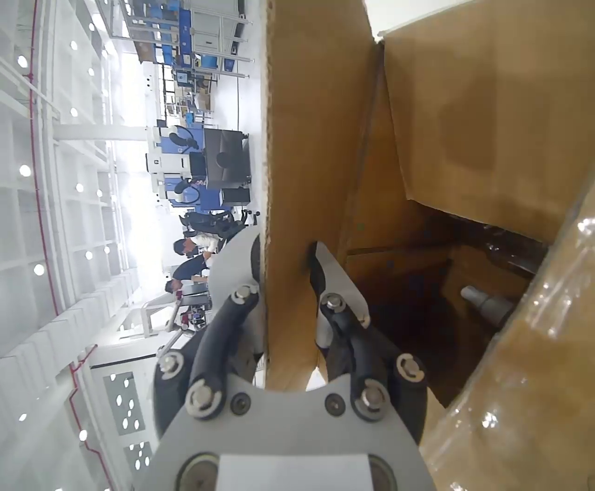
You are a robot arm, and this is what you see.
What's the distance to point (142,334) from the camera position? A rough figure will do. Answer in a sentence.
That's 7.1 m.
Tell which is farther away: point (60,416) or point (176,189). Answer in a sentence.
I'd go with point (60,416).
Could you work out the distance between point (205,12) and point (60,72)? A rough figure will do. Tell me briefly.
Somewhere around 4.5 m.
